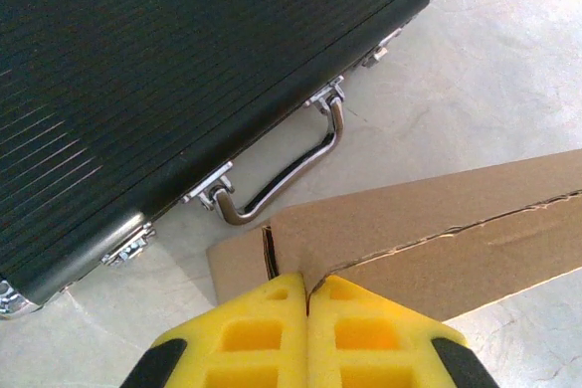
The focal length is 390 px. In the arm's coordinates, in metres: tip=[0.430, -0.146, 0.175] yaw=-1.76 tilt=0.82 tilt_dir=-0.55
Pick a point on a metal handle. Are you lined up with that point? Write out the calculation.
Metal handle: pixel (236, 216)
Going straight down, the gripper lands at: (223, 283)
Gap right in the image ≈ 0.008 m
Gap up in the image ≈ 0.037 m
Image right, in the arm's axes = (cos(yaw), sin(yaw)) = (cos(-1.76), sin(-1.76)) = (-0.188, -0.982)
Image up, in the arm's axes = (-sin(yaw), cos(yaw)) = (0.982, -0.188)
Move = gap right · image right + gap up · image up = 0.008 · (-0.188, -0.982) + 0.037 · (0.982, -0.188) = (0.035, -0.015) m
Goal = tip + move = (0.430, -0.146) + (0.035, -0.015) = (0.465, -0.161) m
Length of the move = √(0.035² + (-0.015)²) = 0.038 m
Lined up (within 0.02 m)? 0.038 ≥ 0.02, so no
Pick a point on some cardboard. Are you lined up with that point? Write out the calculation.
Cardboard: pixel (451, 244)
Going straight down, the gripper lands at: (223, 283)
Gap right in the image ≈ 0.044 m
Gap up in the image ≈ 0.014 m
Image right, in the arm's axes = (cos(yaw), sin(yaw)) = (cos(-1.76), sin(-1.76)) = (-0.188, -0.982)
Image up, in the arm's axes = (-sin(yaw), cos(yaw)) = (0.982, -0.188)
Move = gap right · image right + gap up · image up = 0.044 · (-0.188, -0.982) + 0.014 · (0.982, -0.188) = (0.005, -0.046) m
Goal = tip + move = (0.430, -0.146) + (0.005, -0.046) = (0.435, -0.192) m
Length of the move = √(0.005² + (-0.046)²) = 0.046 m
Lined up (within 0.02 m)? 0.046 ≥ 0.02, so no
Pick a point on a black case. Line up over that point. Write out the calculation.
Black case: pixel (163, 35)
Going straight down, the gripper lands at: (223, 283)
Gap right in the image ≈ -0.041 m
Gap up in the image ≈ 0.114 m
Image right, in the arm's axes = (cos(yaw), sin(yaw)) = (cos(-1.76), sin(-1.76)) = (-0.188, -0.982)
Image up, in the arm's axes = (-sin(yaw), cos(yaw)) = (0.982, -0.188)
Move = gap right · image right + gap up · image up = -0.041 · (-0.188, -0.982) + 0.114 · (0.982, -0.188) = (0.120, 0.019) m
Goal = tip + move = (0.430, -0.146) + (0.120, 0.019) = (0.550, -0.127) m
Length of the move = √(0.120² + 0.019²) = 0.121 m
Lined up to begin with (within 0.02 m)? 0.121 ≥ 0.02, so no
